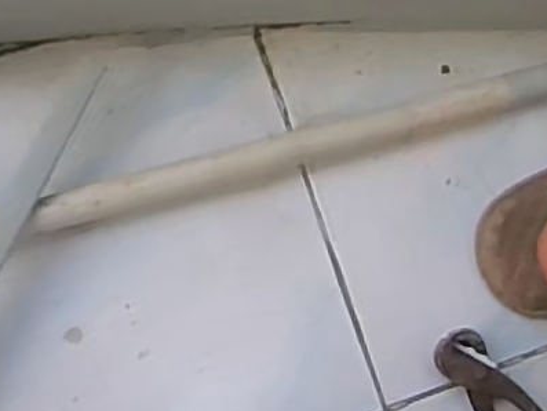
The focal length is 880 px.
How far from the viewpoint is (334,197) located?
578 millimetres

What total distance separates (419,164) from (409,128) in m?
0.025

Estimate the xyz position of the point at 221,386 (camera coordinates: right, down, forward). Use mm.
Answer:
(-33, 116, 581)

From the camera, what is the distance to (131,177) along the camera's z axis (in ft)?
1.827

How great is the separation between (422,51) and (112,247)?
0.243 meters

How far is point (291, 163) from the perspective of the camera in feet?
1.887

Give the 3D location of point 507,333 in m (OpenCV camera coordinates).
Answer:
(0.153, 0.083, 0.571)

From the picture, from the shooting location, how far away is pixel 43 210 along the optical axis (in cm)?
54.9

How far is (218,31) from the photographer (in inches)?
23.29

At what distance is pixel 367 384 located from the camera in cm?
57.6

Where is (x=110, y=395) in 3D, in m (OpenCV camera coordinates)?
(-0.101, 0.118, 0.575)

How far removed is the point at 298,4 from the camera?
23.18 inches

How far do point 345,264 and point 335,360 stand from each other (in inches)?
2.47

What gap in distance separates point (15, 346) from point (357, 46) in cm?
29.1

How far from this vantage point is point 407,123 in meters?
0.576

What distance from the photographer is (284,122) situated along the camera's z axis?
0.583m

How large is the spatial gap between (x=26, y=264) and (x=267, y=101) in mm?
181

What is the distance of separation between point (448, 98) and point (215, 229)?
17.6 centimetres
